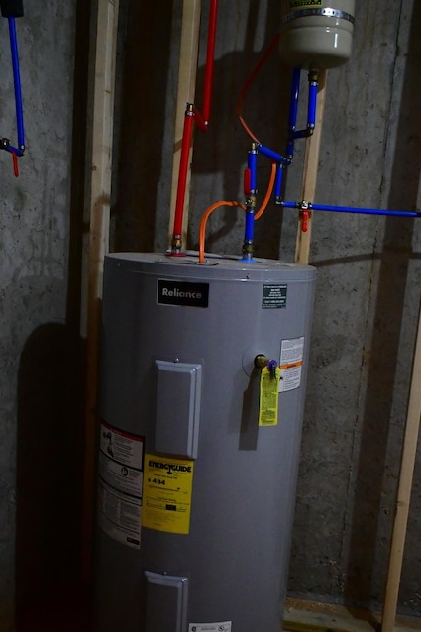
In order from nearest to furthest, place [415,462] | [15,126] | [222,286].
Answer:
[222,286]
[15,126]
[415,462]

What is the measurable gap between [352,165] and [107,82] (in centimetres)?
81

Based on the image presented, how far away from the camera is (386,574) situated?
2.18 metres

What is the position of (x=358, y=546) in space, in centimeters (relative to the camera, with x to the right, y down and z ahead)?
(53, 82, 226)

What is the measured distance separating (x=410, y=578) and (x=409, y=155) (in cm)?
144

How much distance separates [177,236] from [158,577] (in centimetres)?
93

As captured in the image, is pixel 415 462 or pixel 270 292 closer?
pixel 270 292

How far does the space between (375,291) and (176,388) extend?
36.7 inches

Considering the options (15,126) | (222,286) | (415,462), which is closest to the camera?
(222,286)

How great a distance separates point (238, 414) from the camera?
1.58 m

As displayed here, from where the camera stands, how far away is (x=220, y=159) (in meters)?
2.23

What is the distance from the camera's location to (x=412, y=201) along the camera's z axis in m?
2.13

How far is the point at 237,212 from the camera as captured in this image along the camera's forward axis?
2233 mm

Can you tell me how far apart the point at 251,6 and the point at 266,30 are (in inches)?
3.5

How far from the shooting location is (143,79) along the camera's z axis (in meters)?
2.26

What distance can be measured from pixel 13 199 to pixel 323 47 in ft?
3.08

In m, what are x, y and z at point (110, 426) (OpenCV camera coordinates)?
(-0.26, 0.29, 1.68)

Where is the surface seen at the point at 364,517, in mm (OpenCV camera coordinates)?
(546, 716, 2248)

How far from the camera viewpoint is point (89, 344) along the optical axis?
2.12 metres

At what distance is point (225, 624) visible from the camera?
65.2 inches

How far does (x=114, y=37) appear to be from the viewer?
6.64ft

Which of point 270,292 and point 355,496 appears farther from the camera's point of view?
point 355,496

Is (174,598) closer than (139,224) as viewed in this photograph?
Yes
